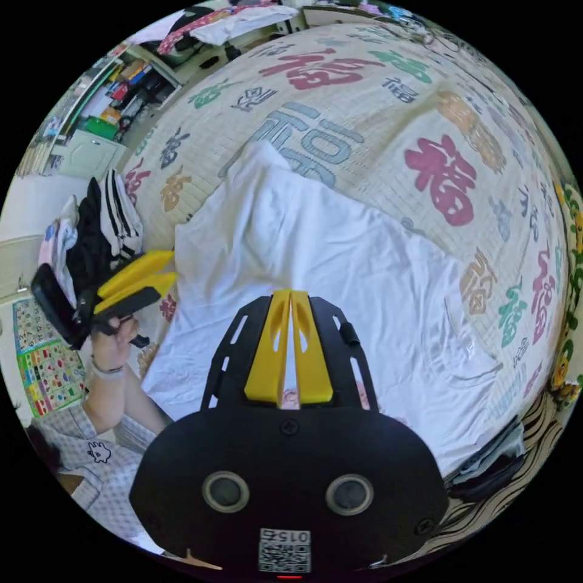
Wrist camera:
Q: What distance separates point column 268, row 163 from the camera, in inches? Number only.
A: 7.2
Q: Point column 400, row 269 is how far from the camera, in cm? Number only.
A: 17.6
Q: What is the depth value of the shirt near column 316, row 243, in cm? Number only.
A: 18.8
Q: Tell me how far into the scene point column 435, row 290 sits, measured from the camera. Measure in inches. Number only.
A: 6.7
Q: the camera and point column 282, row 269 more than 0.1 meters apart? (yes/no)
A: Yes
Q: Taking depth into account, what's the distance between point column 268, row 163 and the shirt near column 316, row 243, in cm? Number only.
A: 12.6
